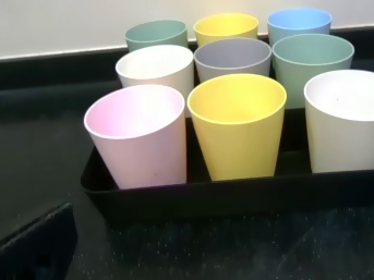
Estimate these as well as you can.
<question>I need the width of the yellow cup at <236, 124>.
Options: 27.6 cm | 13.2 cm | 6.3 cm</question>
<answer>6.3 cm</answer>
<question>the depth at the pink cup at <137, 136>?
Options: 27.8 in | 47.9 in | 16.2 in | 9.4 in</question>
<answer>9.4 in</answer>
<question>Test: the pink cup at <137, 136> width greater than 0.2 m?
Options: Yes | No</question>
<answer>No</answer>
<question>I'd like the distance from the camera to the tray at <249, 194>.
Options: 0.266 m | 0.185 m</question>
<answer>0.266 m</answer>
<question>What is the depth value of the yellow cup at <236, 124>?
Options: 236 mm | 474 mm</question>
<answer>236 mm</answer>
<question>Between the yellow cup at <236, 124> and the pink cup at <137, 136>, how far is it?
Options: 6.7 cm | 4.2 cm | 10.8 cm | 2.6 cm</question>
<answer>6.7 cm</answer>
